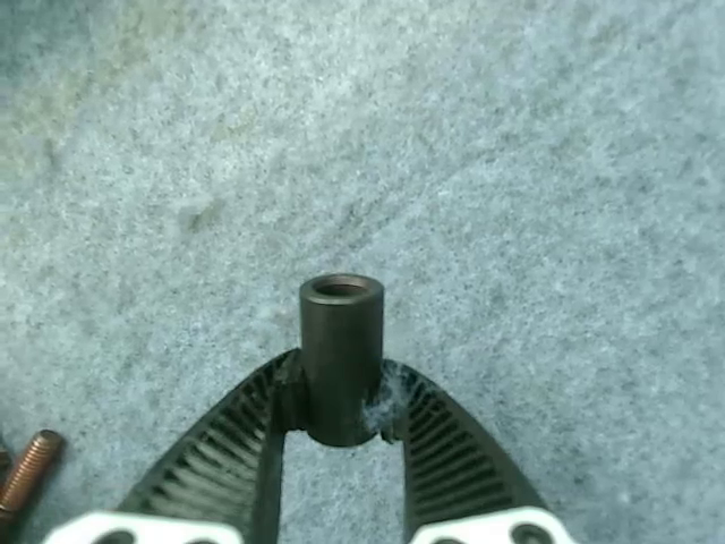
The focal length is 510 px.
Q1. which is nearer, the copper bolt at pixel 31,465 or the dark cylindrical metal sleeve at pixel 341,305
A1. the dark cylindrical metal sleeve

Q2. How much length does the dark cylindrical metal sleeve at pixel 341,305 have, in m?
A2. 0.037 m

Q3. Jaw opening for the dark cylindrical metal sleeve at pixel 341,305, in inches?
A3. 0.7 in

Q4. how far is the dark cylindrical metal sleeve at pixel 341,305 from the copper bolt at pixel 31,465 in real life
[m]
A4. 0.146 m

